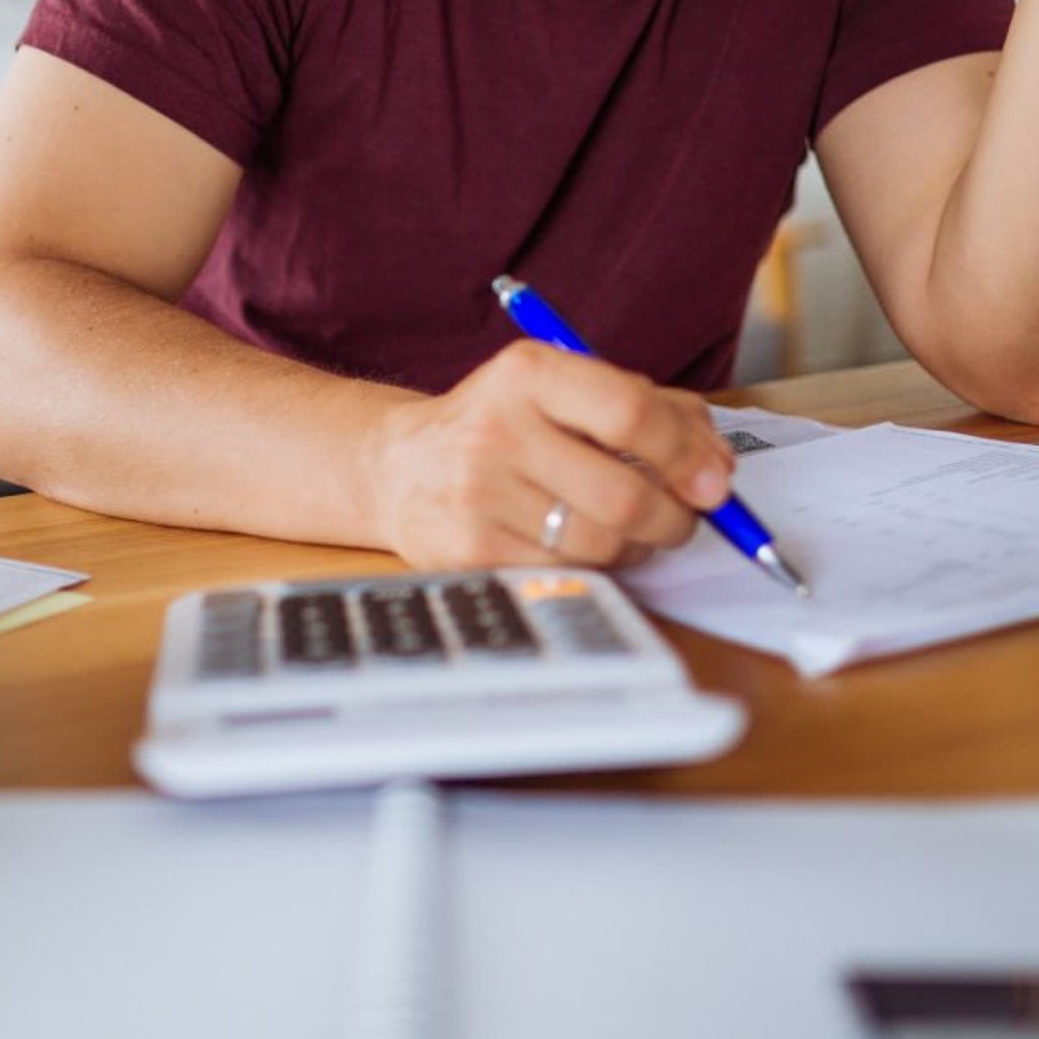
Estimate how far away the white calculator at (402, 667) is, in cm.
41.4
